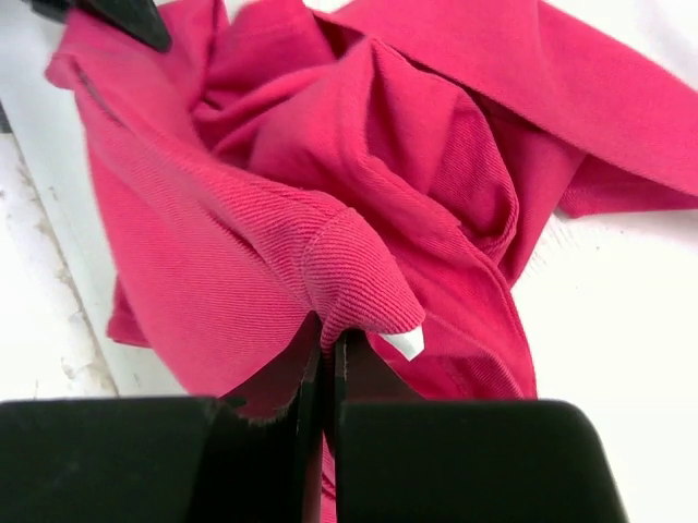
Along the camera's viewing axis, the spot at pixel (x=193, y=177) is 13 centimeters out.
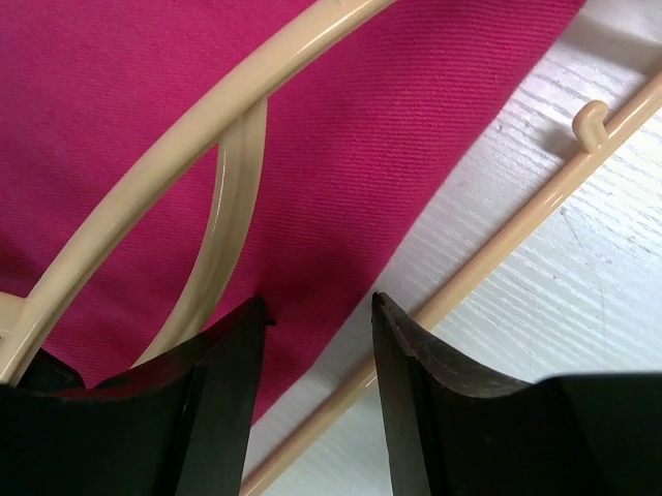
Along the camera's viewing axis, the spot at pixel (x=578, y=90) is 13 centimeters out.
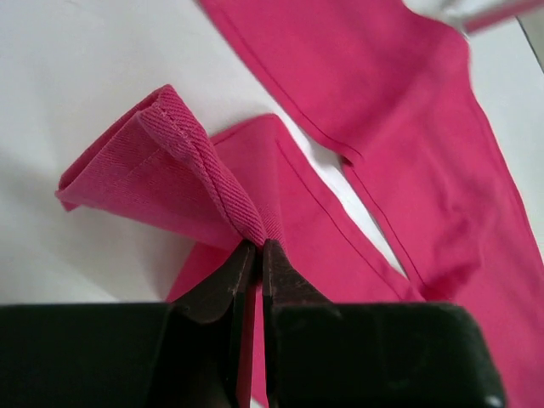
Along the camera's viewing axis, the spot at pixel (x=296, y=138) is 34 centimeters out.
